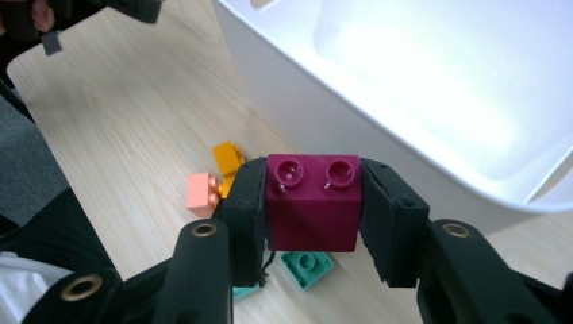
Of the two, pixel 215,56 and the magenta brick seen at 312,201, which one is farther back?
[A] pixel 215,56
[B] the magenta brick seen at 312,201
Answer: [A]
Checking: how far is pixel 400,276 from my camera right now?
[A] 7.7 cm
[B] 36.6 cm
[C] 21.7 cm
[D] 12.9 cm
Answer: [A]
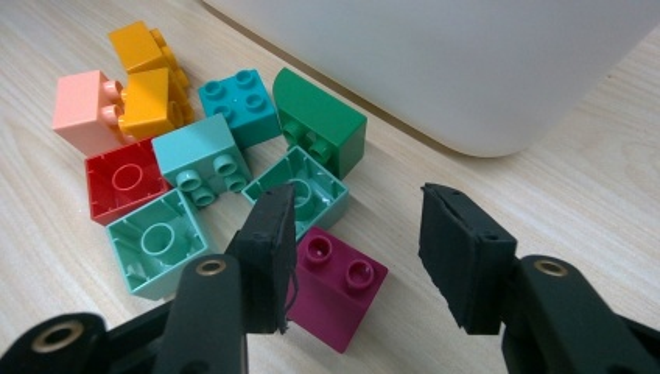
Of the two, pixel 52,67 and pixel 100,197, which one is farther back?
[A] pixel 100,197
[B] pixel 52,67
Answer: [B]
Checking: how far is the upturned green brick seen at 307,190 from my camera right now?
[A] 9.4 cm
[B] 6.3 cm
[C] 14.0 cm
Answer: [C]
